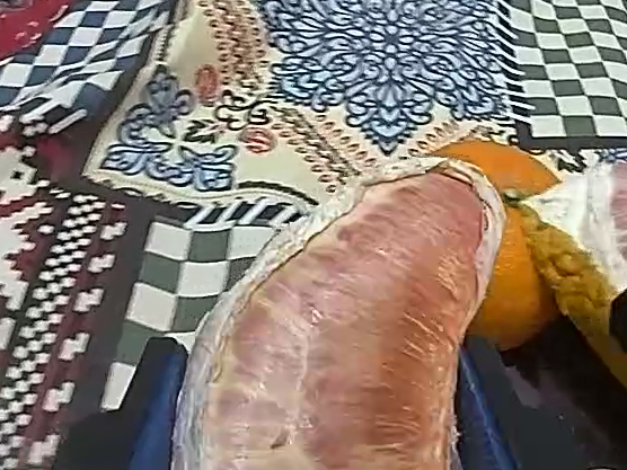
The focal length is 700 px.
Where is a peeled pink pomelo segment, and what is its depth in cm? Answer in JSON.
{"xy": [333, 420], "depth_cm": 9.6}
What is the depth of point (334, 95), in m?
0.299
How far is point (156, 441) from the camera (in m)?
0.093
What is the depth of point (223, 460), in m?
0.091
